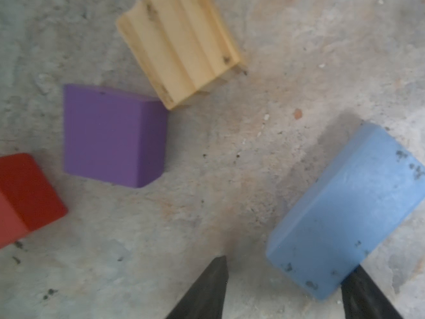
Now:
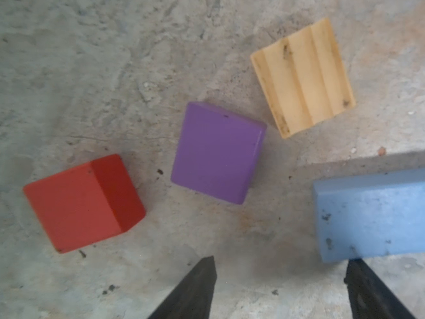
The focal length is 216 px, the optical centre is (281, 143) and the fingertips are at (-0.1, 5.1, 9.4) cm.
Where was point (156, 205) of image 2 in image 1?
[76, 202]
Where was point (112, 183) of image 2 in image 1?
[18, 183]
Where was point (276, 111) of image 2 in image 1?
[154, 80]
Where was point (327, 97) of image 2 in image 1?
[204, 56]
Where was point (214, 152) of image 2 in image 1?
[100, 134]
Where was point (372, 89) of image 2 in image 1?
[274, 44]
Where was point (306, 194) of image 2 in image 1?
[225, 172]
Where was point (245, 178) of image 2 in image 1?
[138, 158]
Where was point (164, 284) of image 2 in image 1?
[100, 284]
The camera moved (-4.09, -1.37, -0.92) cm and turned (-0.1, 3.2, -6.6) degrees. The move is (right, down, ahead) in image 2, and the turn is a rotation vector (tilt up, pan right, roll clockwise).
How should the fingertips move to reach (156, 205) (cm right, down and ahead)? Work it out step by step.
In image 1: (76, 202)
Lens distortion: small
With the camera's turn undone = (76, 202) rotated by (0.1, -3.2, 6.6) degrees = (46, 179)
Parallax in x = 46 − 156 = -110 px
Pixels from centre = 46 − 281 = -235 px
Depth = (focal length × move right − pixels from centre × move ahead) / parallax = (216 × (-4.09) − (-235) × (-0.92)) / (-110) = (-883.44 − 216.2) / (-110) = -1099.64 / (-110) = 10.0 cm
Right of the camera ≈ -5.8 cm
Down from the camera ≈ 2.6 cm
From the fingertips = (right, down, depth) − fingertips = (-5.8, 2.6, 10.0) − (-0.1, 5.1, 9.4) = (-5.7, -2.5, 0.6) cm
If I closed now, would that point be between the fingertips? no
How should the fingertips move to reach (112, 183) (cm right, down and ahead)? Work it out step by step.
In image 1: (18, 183)
Lens distortion: small
With the camera's turn undone = (18, 183) rotated by (0.1, -3.2, 6.6) degrees = (-17, 152)
Parallax in x = -17 − 112 = -129 px
Pixels from centre = -17 − 281 = -298 px
Depth = (focal length × move right − pixels from centre × move ahead) / parallax = (216 × (-4.09) − (-298) × (-0.92)) / (-129) = (-883.44 − 274.16) / (-129) = -1157.6 / (-129) = 9.0 cm
Right of the camera ≈ -7.0 cm
Down from the camera ≈ 1.5 cm
From the fingertips = (right, down, depth) − fingertips = (-7.0, 1.5, 9.0) − (-0.1, 5.1, 9.4) = (-6.9, -3.6, -0.4) cm
If I closed now, would that point be between the fingertips? no
